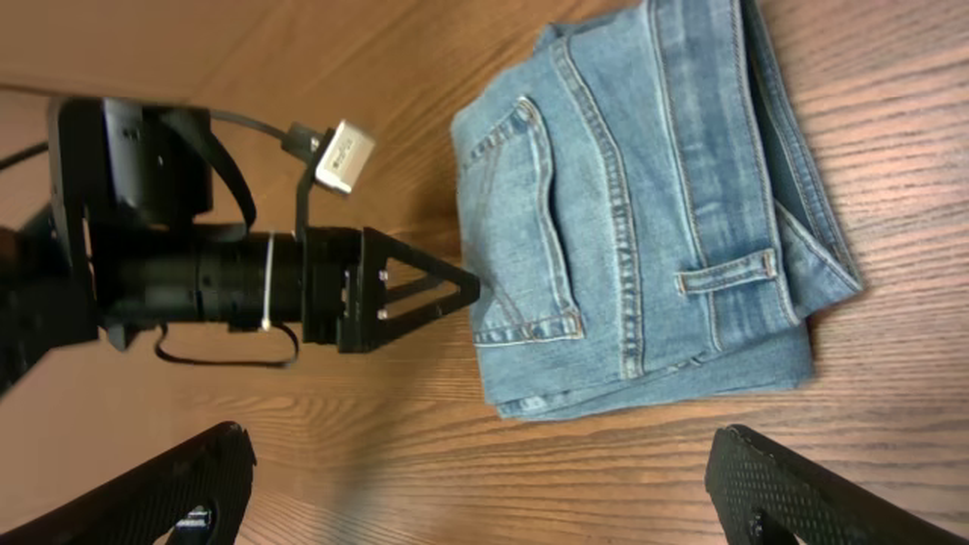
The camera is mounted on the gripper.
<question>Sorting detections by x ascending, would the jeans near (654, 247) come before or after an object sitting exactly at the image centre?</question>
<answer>after</answer>
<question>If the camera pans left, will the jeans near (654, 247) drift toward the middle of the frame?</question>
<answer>no</answer>
